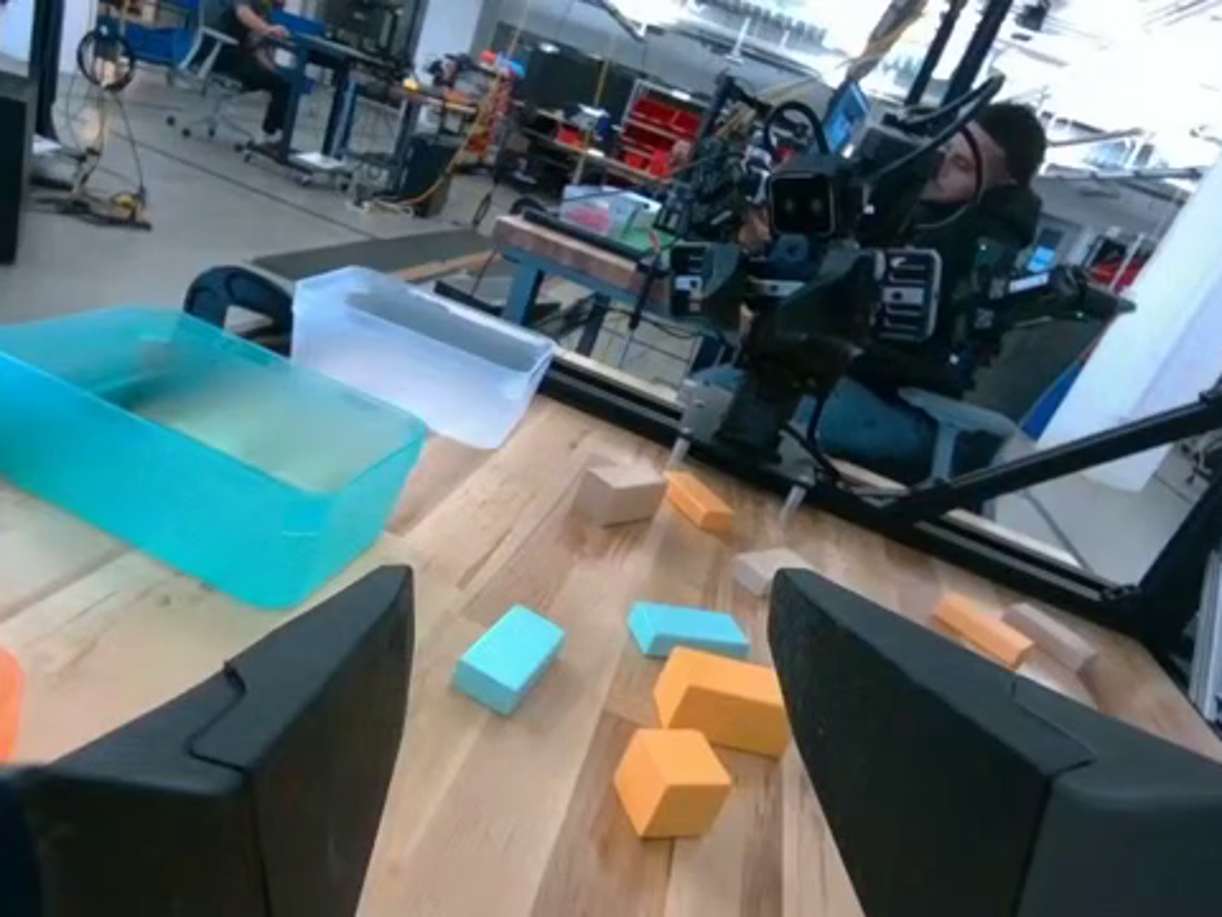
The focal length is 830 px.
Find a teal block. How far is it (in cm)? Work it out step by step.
Location: (502, 666)
Edges: (479, 636), (539, 679)
Size in the image = √((539 − 479)² + (679 − 636)²) = 74 px
Actual size ≈ 3.3 cm
Depth = focal length × actual size / size in the image = 830 × 3.3 / 74 = 37.0 cm
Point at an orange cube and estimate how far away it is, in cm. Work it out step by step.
Location: (670, 780)
Edges: (614, 783), (729, 783)
Size in the image = 729 − 614 = 115 px
Actual size ≈ 4.6 cm
Depth = focal length × actual size / size in the image = 830 × 4.6 / 115 = 33.2 cm
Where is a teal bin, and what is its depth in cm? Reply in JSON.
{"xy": [225, 419], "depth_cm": 47.9}
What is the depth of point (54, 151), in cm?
411.1
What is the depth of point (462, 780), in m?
0.315
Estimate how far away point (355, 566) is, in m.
0.421
